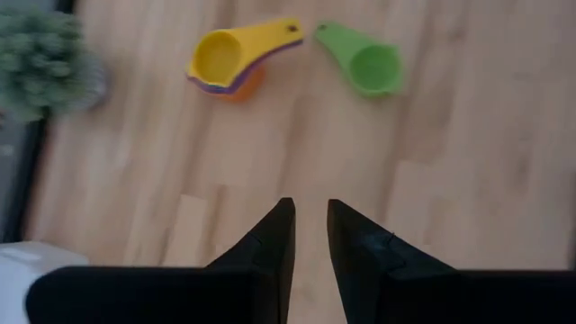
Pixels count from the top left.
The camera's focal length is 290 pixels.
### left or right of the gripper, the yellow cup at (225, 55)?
The answer is left.

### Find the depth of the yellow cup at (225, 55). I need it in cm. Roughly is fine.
Maybe 36 centimeters.

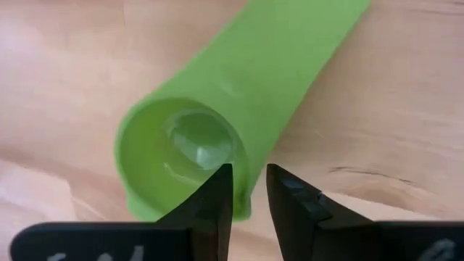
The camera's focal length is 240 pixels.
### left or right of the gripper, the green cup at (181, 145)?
The answer is left.

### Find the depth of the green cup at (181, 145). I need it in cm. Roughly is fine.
Maybe 13 centimeters.

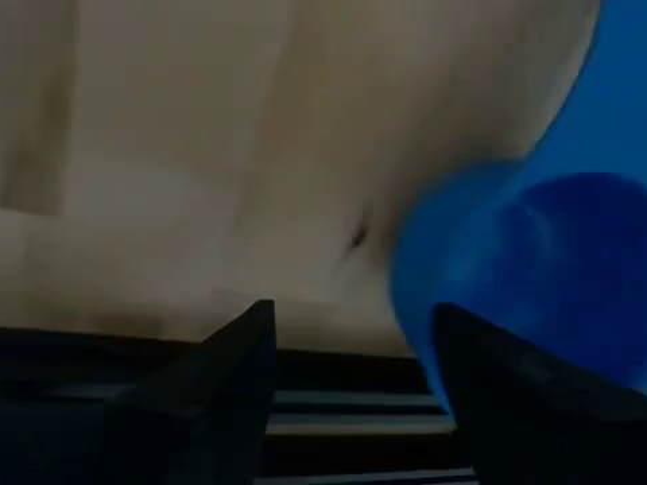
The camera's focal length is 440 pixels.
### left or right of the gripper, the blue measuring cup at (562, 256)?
The answer is right.

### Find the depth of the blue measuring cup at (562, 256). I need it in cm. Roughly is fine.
Maybe 15 centimeters.

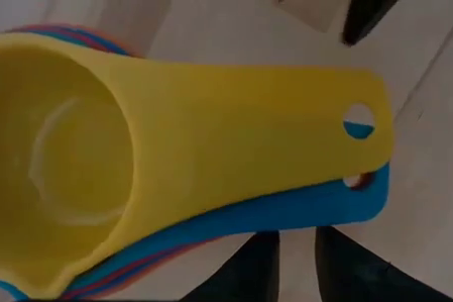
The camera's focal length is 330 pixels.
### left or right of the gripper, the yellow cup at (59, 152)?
The answer is left.

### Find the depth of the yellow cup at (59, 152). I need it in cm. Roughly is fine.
Maybe 11 centimeters.

